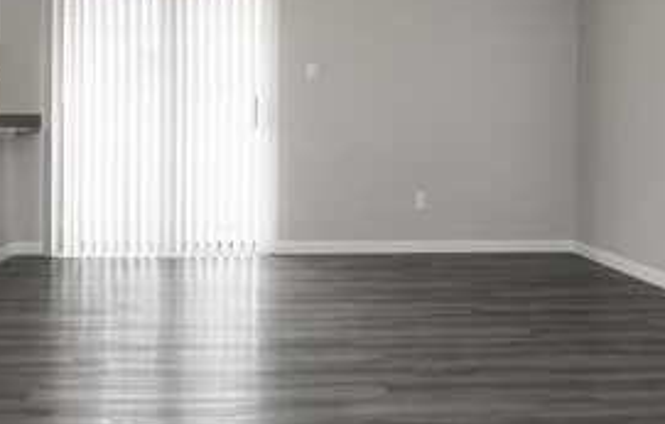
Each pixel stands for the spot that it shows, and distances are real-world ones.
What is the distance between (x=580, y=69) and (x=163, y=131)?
3299mm

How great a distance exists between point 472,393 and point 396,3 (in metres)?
3.74

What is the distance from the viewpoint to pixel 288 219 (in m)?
6.01

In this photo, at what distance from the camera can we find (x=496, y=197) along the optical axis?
618cm

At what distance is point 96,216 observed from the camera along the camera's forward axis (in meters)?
5.80

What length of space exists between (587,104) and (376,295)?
2546mm

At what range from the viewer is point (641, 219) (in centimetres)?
524

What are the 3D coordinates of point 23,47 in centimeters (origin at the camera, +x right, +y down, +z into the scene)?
(-233, -124, 556)

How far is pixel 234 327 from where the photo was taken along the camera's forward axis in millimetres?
3791

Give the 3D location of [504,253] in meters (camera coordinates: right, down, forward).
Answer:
(1.32, 0.30, 6.13)

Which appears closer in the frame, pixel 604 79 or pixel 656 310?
pixel 656 310

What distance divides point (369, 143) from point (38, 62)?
261cm

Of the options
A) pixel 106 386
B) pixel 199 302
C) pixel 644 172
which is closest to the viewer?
pixel 106 386

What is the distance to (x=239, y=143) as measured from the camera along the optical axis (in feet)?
19.3

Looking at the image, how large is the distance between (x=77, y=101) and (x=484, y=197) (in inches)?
128

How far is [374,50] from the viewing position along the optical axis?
19.5 ft

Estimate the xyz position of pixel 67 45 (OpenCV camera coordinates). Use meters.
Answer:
(-2.02, -1.27, 5.63)

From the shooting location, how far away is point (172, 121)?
5.80m

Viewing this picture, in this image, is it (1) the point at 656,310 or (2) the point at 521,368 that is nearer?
(2) the point at 521,368

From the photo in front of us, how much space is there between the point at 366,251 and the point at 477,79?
5.28 ft

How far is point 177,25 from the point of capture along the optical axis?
5.71 metres

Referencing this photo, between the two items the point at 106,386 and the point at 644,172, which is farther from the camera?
the point at 644,172

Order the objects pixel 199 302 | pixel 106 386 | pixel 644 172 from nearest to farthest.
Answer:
pixel 106 386
pixel 199 302
pixel 644 172
